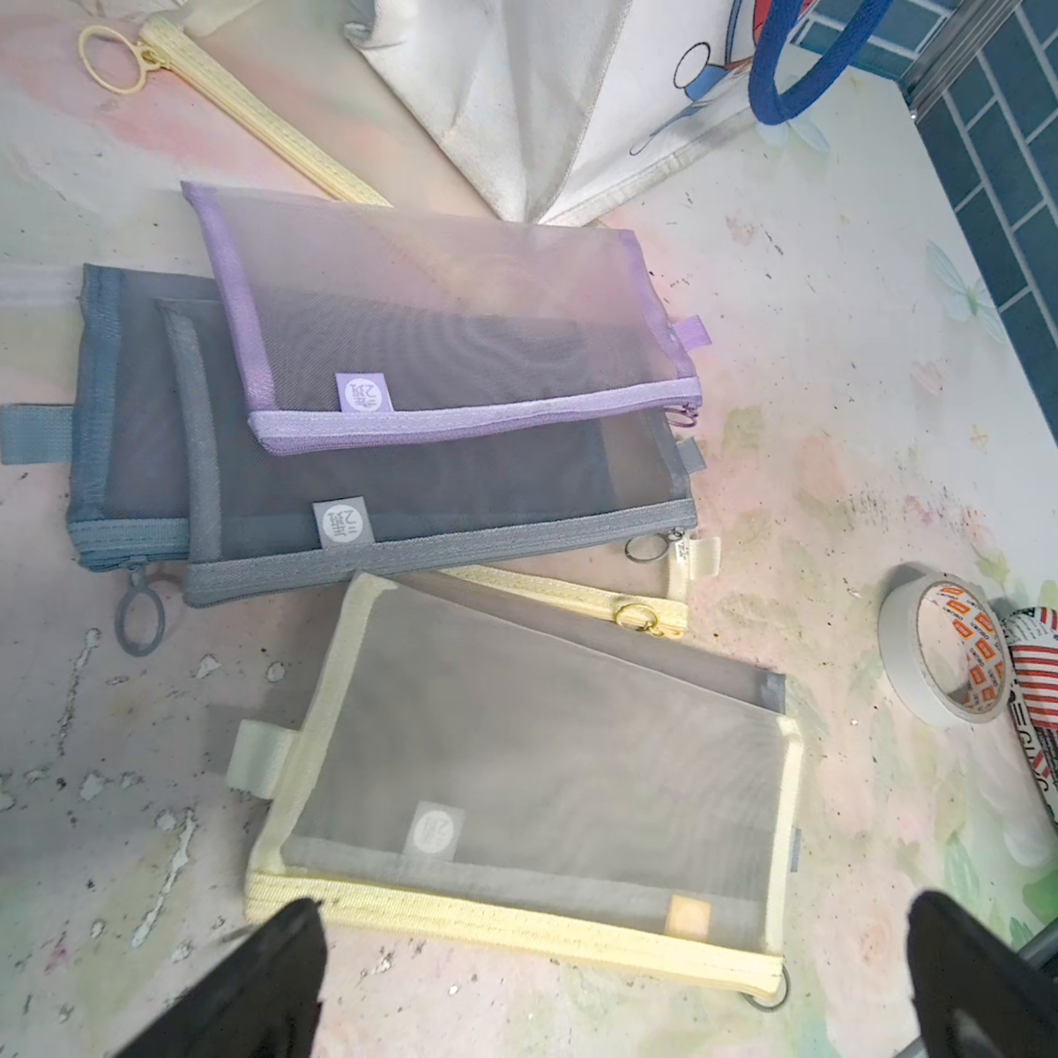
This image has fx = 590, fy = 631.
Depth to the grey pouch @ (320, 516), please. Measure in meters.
0.242 meters
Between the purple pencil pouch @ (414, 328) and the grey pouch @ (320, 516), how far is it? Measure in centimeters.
10.2 centimeters
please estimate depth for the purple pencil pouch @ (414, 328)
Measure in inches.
11.3 inches
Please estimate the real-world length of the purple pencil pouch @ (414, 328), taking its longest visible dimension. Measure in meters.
0.223 meters
